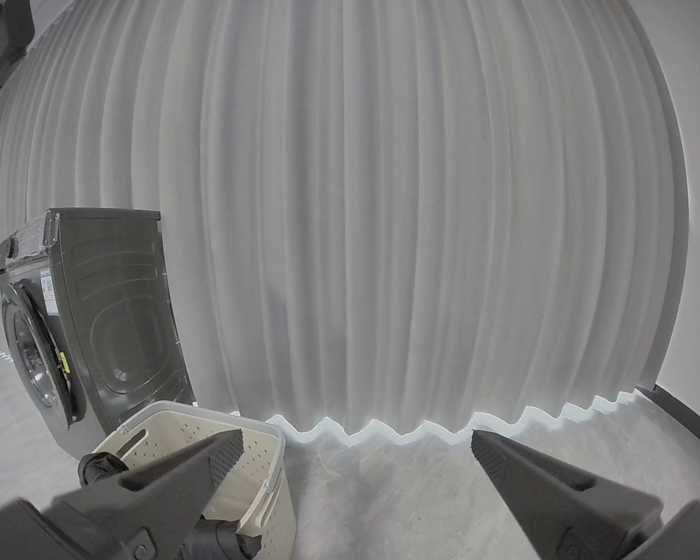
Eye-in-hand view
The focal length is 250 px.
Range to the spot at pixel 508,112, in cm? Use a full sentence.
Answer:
In camera coordinates, the spot at pixel 508,112 has a depth of 62 cm.
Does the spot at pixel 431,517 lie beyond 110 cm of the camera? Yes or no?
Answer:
no
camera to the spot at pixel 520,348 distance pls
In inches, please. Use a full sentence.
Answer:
The depth of the spot at pixel 520,348 is 28 in.
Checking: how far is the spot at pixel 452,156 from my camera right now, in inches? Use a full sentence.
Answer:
In this image, the depth of the spot at pixel 452,156 is roughly 25 in.
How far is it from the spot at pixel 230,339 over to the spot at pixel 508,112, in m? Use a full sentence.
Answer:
As the crow flies, the spot at pixel 230,339 to the spot at pixel 508,112 is 1.16 m.
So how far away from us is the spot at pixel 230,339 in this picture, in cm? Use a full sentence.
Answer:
From the lens, the spot at pixel 230,339 is about 75 cm away.
